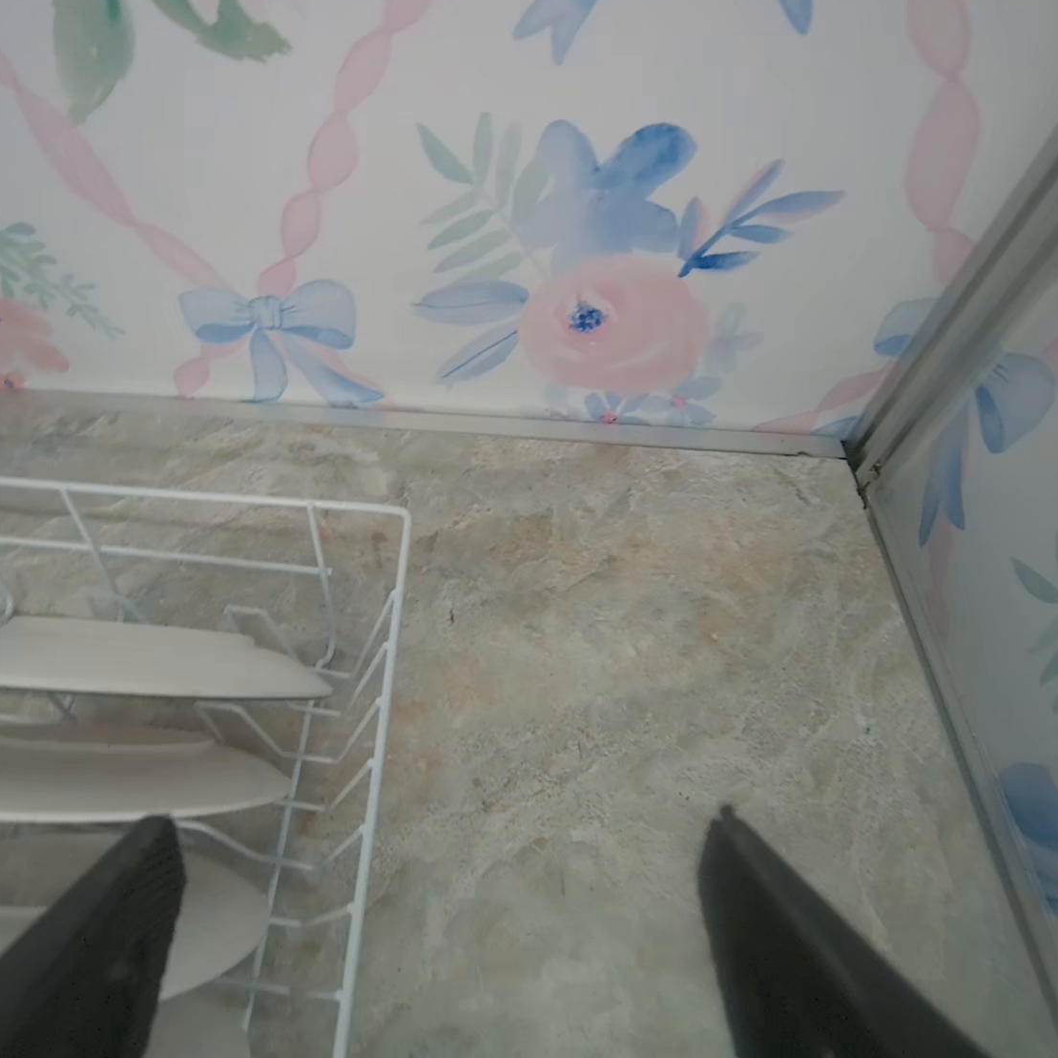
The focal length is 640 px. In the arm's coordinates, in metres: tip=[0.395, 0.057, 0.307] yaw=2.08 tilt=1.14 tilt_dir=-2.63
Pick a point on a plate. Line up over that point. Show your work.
Plate: at (47, 654)
Spot straight below the gripper: (433, 978)
Gap right in the picture ≈ -0.147 m
Gap up in the picture ≈ 0.088 m
Picture right, in the arm's axes = (cos(yaw), sin(yaw)) = (cos(2.08), sin(2.08)) = (-0.487, 0.873)
Picture up, in the arm's axes = (-sin(yaw), cos(yaw)) = (-0.873, -0.487)
Move = gap right × picture right + gap up × picture up = -0.147 × (-0.487, 0.873) + 0.088 × (-0.873, -0.487) = (-0.005, -0.171) m
Target = tip + move = (0.395, 0.057) + (-0.005, -0.171) = (0.390, -0.114) m
Distance to move = √((-0.005)² + (-0.171)²) = 0.171 m
Lined up before moving (within 0.02 m)? 0.171 ≥ 0.02, so no
